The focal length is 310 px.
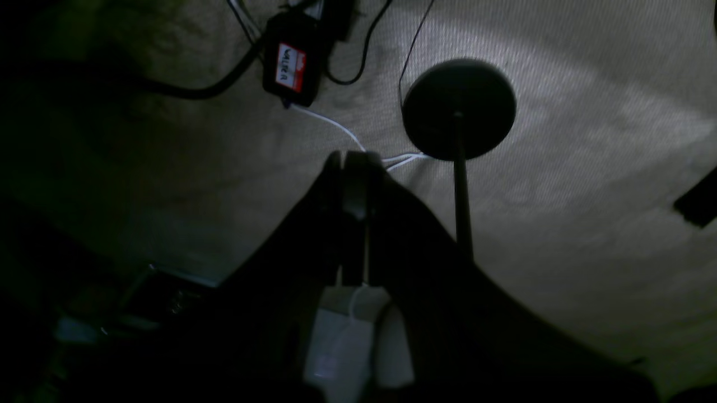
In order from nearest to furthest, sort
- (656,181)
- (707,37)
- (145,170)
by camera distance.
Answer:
1. (707,37)
2. (656,181)
3. (145,170)

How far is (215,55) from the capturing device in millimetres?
549

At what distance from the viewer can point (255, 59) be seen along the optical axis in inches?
21.36

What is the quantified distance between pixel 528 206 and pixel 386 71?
1.428 ft

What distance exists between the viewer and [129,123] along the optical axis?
0.697m

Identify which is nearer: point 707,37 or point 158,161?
point 707,37

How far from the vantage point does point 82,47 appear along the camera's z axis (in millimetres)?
584

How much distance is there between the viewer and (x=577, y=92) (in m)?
0.503

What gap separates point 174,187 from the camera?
82.4 cm

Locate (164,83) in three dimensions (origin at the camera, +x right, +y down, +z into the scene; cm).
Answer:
(-38.7, -23.6, 60.7)

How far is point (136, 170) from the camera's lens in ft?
2.635

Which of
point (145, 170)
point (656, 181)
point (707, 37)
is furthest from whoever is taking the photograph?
point (145, 170)

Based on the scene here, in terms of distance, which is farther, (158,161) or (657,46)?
(158,161)

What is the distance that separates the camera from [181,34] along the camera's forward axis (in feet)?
1.745

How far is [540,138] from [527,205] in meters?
0.173

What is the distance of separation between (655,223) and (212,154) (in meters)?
0.992

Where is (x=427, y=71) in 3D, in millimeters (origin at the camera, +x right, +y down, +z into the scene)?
(116, -223, 524)

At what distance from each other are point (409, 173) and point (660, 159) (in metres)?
0.458

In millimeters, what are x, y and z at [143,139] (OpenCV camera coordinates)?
(-511, -149, 723)

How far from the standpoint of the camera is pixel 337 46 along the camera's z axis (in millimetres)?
522

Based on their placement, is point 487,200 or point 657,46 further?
point 487,200

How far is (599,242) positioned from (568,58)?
0.469 m

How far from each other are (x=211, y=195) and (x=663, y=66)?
949 millimetres
